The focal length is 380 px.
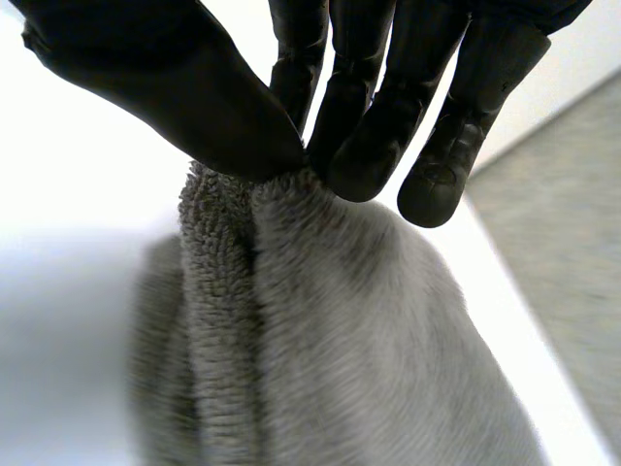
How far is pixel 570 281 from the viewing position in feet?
2.119

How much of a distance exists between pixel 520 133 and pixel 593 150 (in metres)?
0.142

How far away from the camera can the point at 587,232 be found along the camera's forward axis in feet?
2.147

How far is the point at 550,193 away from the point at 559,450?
1.590 feet

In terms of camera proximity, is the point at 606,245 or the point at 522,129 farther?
the point at 522,129

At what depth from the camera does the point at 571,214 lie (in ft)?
2.254

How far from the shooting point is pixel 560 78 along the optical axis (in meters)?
0.722

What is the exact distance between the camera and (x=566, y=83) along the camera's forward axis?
2.388 feet

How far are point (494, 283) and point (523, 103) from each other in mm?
393

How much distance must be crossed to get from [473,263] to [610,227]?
0.828ft

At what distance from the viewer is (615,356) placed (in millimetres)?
561

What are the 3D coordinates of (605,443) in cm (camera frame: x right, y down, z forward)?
(41.9, 29.9, 53.2)

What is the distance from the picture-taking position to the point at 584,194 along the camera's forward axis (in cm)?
68.3

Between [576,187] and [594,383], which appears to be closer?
[594,383]

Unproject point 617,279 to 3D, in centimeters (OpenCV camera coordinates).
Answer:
(48.9, 7.8, 59.6)

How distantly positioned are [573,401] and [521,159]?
478 mm

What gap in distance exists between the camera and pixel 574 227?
0.672 meters

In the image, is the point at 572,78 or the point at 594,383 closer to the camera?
the point at 594,383

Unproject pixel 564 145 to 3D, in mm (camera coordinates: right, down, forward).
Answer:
(507, -167, 747)

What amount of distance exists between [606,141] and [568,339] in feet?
1.212

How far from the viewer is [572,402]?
54.2 cm
